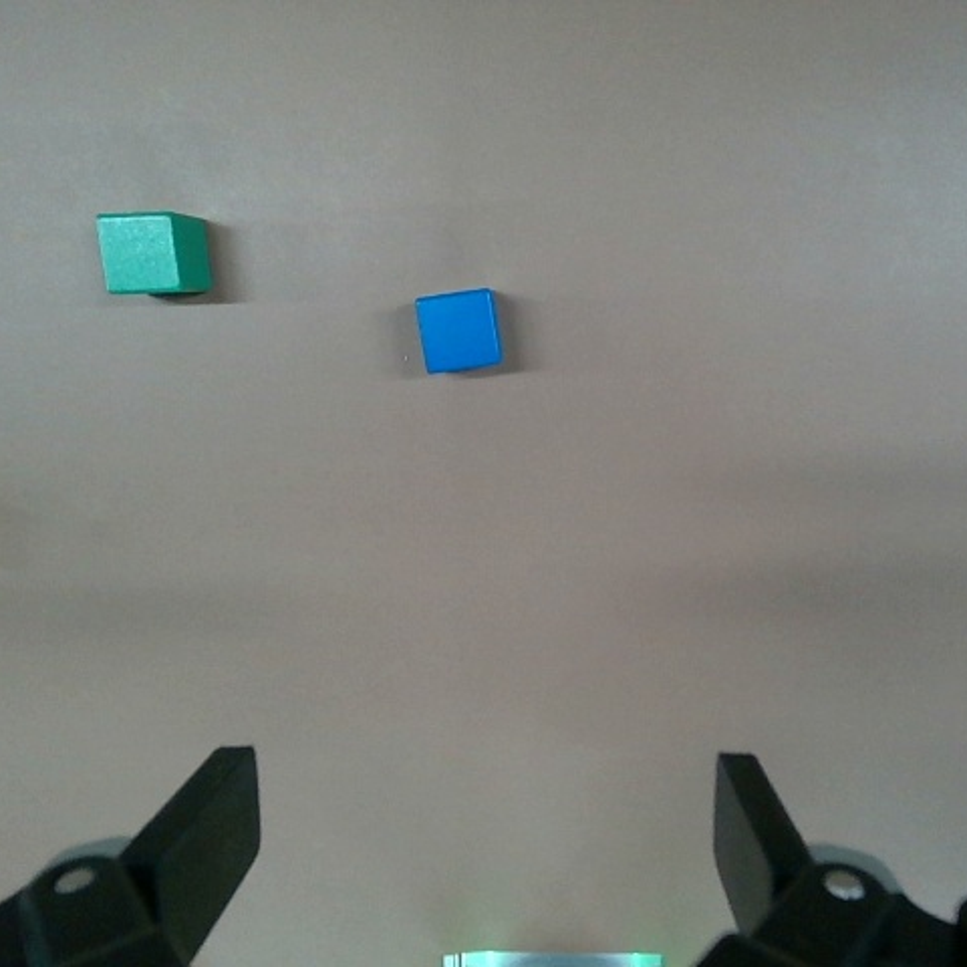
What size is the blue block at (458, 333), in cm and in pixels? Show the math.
Real span ≈ 4.9 cm
Edge pixels: (452, 294), (465, 369)
Apparent span = √((465 − 452)² + (369 − 294)²) = 76 px
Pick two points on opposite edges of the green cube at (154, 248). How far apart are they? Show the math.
Real span ≈ 5.0 cm
Edge pixels: (154, 212), (154, 293)
Apparent span = 293 − 212 = 81 px
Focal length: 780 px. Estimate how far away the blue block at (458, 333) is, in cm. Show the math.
Distance = focal length × real span ÷ apparent span = 780 × 4.9 ÷ 76 = 50.3 cm
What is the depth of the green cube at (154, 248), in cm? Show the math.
Distance = focal length × real span ÷ apparent span = 780 × 5.0 ÷ 81 = 48.1 cm
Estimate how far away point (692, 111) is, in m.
0.52
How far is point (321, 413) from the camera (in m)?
0.57
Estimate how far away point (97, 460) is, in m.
0.57
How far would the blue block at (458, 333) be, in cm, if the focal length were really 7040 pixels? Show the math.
Distance = focal length × real span ÷ apparent span = 7040 × 4.9 ÷ 76 = 453.9 cm
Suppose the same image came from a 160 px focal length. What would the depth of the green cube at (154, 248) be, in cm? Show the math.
Distance = focal length × real span ÷ apparent span = 160 × 5.0 ÷ 81 = 9.9 cm
